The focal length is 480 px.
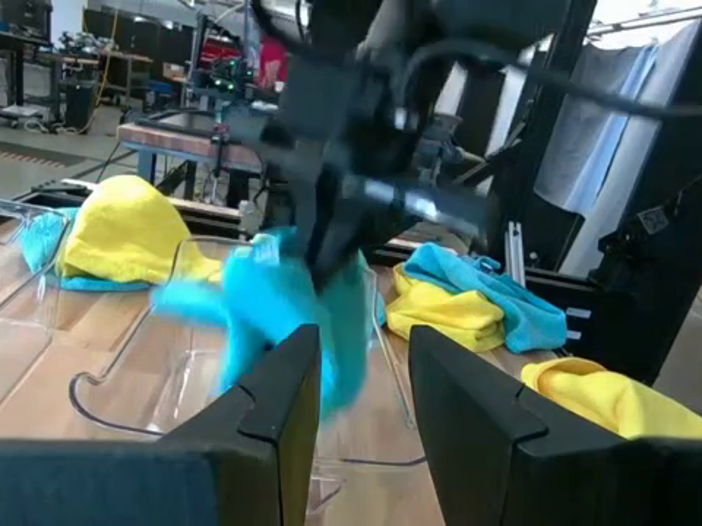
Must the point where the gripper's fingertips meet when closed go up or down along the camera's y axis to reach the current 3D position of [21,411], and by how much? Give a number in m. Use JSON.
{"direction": "down", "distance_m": 0.083}

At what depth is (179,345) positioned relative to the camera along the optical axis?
43.5cm

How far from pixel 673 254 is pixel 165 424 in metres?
0.798

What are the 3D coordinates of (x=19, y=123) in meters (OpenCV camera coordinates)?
(-3.404, -1.437, 4.668)

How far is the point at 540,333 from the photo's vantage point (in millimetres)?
607

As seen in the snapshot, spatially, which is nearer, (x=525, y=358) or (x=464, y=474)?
(x=464, y=474)

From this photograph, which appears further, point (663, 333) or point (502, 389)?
point (663, 333)

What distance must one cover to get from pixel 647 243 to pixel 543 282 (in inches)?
6.97

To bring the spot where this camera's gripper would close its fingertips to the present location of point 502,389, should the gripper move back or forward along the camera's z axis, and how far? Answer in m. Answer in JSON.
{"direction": "back", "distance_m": 0.035}

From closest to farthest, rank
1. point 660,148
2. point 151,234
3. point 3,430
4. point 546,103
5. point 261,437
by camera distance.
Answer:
point 261,437 < point 3,430 < point 151,234 < point 546,103 < point 660,148

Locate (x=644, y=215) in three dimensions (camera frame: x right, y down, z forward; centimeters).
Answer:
(46.7, -7.6, 77.6)

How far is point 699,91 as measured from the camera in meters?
0.887

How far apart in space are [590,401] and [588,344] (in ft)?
1.660

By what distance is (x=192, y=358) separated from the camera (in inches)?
16.54

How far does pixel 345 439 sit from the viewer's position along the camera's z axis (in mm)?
366

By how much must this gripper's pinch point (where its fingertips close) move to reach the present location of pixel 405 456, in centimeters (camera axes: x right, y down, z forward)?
(3.7, 12.9, 25.5)

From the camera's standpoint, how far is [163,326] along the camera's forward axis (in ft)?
1.504

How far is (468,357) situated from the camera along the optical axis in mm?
87

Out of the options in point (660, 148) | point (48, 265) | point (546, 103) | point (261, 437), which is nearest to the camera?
point (261, 437)

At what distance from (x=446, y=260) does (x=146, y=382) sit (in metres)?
0.422

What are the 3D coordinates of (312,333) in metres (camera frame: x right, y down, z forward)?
(-0.008, 0.015, 0.099)

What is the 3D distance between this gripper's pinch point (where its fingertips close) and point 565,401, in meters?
0.343

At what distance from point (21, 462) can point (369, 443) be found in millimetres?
361

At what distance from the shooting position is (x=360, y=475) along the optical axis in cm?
33.5

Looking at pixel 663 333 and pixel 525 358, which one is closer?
pixel 525 358

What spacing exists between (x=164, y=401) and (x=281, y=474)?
341mm

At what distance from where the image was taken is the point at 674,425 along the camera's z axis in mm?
346
